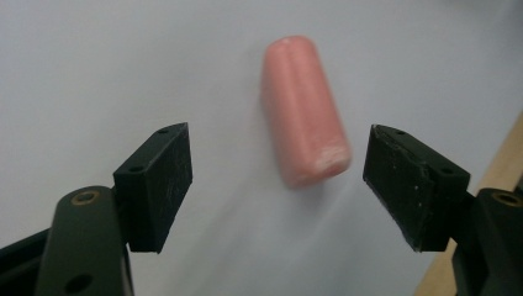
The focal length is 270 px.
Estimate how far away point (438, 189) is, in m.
0.072
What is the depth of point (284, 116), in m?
0.133
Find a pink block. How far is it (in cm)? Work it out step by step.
Pixel: (302, 111)
Edge pixels: (280, 38), (321, 182)
Size in pixels = √((321 − 280)² + (182 − 38)²) = 150 px
True size ≈ 7.8 cm
Distance = focal length × true size ÷ size in pixels = 270 × 7.8 ÷ 150 = 14.0 cm
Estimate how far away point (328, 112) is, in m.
0.133
